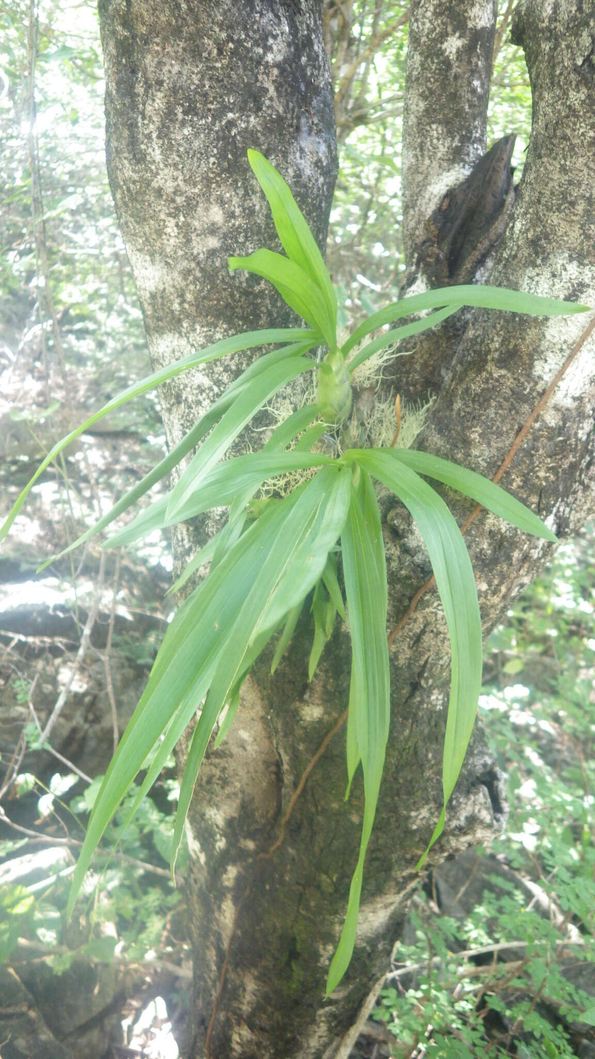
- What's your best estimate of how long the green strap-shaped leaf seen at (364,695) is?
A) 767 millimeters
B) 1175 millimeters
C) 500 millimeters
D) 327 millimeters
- D) 327 millimeters
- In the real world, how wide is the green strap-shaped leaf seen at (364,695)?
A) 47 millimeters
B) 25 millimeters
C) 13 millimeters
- B) 25 millimeters
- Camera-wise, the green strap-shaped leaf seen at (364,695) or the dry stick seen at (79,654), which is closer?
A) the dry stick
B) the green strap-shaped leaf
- B) the green strap-shaped leaf
